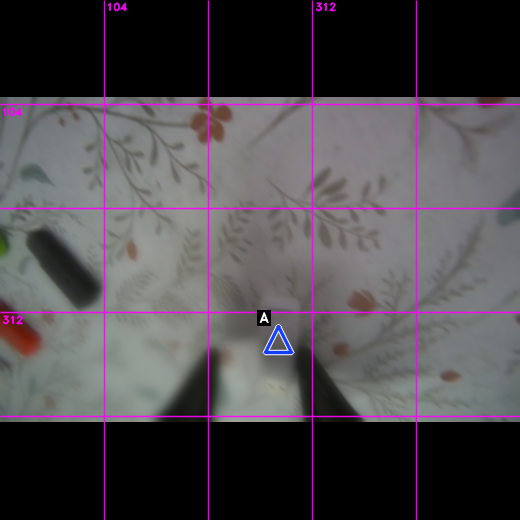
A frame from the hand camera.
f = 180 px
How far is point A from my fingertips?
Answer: Around 0.016 meters, I'd say.
